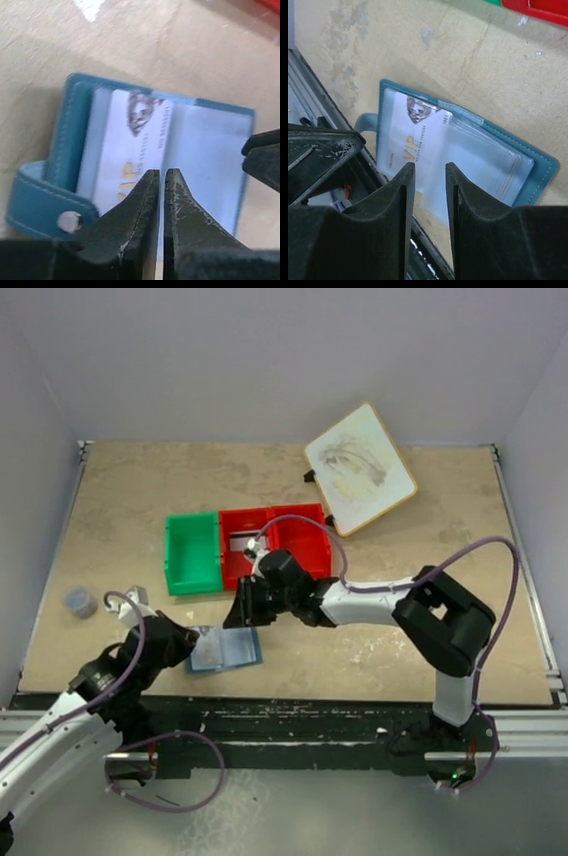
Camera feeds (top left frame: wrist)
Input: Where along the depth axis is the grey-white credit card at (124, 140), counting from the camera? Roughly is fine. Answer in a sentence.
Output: In this image, the depth of the grey-white credit card at (124, 140) is roughly 19 cm.
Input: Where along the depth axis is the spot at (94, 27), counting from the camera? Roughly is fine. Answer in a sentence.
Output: In this image, the depth of the spot at (94, 27) is roughly 19 cm.
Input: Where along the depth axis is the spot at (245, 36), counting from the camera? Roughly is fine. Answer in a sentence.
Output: In this image, the depth of the spot at (245, 36) is roughly 25 cm.
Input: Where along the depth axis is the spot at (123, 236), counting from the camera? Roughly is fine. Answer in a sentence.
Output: In this image, the depth of the spot at (123, 236) is roughly 8 cm.
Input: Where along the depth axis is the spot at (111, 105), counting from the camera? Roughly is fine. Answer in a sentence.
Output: In this image, the depth of the spot at (111, 105) is roughly 18 cm.
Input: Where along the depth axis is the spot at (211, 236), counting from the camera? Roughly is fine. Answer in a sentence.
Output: In this image, the depth of the spot at (211, 236) is roughly 8 cm.
